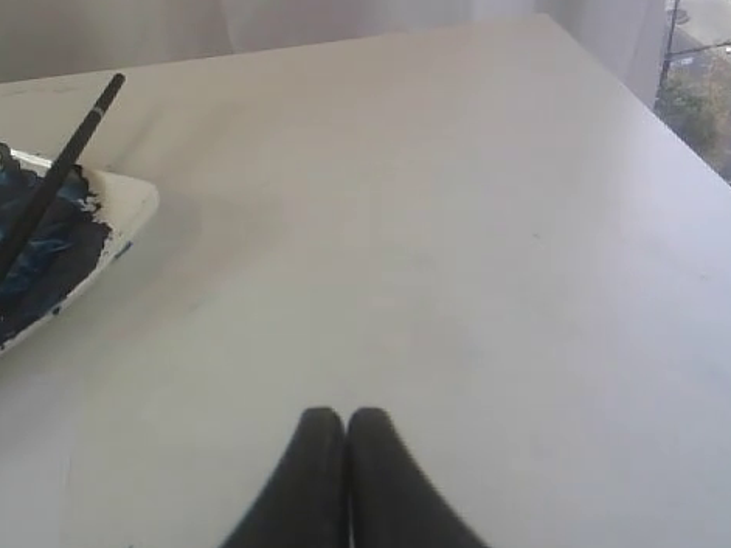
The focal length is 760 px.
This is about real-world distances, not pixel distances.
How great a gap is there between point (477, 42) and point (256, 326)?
422 millimetres

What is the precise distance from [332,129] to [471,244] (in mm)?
180

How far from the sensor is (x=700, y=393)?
33.9 cm

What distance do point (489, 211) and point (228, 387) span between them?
7.87 inches

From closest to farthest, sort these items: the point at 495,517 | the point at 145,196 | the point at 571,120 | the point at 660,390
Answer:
the point at 495,517 → the point at 660,390 → the point at 145,196 → the point at 571,120

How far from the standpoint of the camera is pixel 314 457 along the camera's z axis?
3.92 inches

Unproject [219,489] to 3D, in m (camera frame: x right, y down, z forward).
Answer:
(-0.059, 0.086, 0.306)

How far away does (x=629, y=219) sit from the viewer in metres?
0.452

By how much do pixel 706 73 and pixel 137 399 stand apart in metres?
2.197

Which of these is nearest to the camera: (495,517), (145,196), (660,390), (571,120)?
(495,517)

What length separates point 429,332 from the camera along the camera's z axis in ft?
1.239

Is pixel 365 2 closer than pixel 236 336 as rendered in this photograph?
No

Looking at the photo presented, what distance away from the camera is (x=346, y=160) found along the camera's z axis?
0.527 m

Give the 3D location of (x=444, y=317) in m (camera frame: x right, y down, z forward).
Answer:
(0.040, 0.022, 0.387)

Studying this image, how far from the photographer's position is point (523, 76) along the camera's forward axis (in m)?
0.631

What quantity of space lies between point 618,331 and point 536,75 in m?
0.319

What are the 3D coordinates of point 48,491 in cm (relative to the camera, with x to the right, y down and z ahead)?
(-12.9, 8.8, 30.9)

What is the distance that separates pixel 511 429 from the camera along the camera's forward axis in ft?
1.071

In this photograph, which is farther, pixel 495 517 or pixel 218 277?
pixel 218 277

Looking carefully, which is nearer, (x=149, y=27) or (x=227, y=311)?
(x=227, y=311)

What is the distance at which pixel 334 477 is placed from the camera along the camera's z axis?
9.5 centimetres

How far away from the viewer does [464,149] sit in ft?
1.741

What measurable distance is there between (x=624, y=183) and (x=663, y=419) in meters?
0.198
